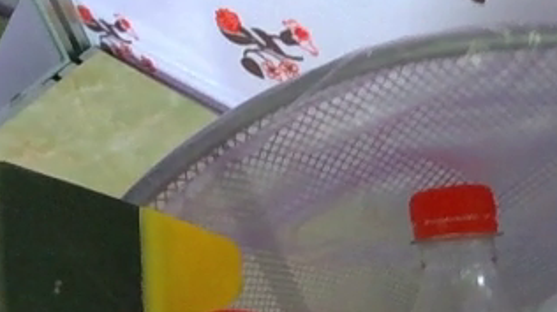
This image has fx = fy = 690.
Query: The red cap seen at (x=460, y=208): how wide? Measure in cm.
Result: Roughly 1.7 centimetres
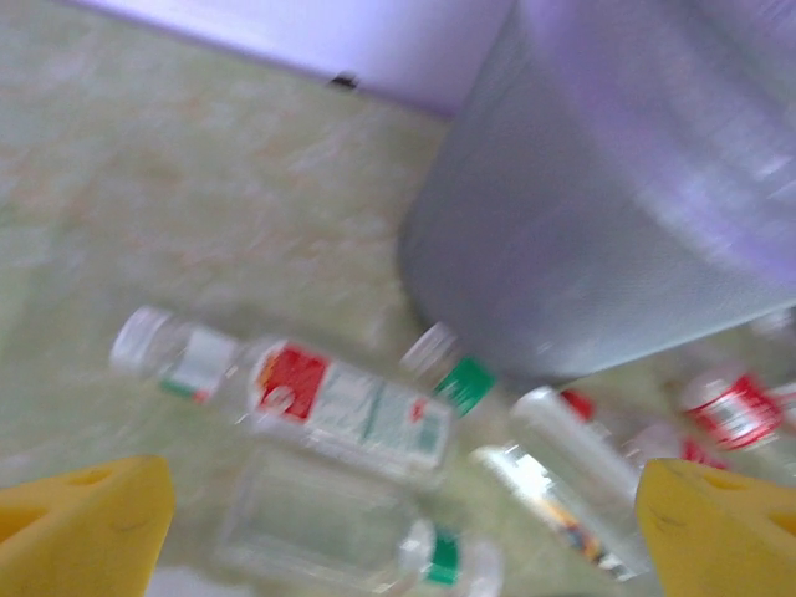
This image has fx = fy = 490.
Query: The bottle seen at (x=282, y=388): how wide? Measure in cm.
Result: Roughly 5.5 centimetres
